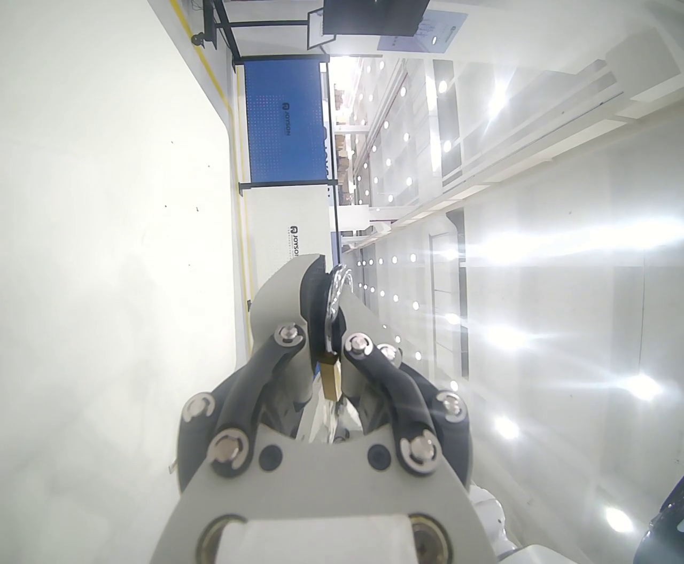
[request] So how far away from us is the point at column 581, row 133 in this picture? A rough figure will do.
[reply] The estimated depth of the point at column 581, row 133 from the camera is 2.3 meters.
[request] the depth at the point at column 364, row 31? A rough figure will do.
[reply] The camera is separated from the point at column 364, row 31 by 2.1 meters.
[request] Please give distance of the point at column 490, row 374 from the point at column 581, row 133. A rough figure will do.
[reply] A string stretched from the point at column 490, row 374 to the point at column 581, row 133 would measure 3.2 meters.
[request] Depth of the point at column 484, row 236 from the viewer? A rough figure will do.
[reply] The scene depth at the point at column 484, row 236 is 3.7 meters.
